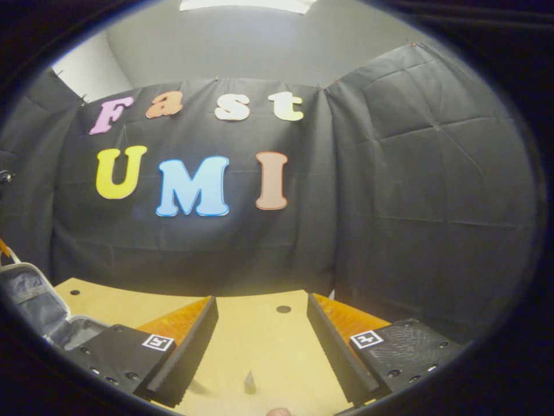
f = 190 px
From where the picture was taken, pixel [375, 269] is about 25.4in away.
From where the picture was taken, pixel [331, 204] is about 35.1in away.
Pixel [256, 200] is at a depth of 33.5in.
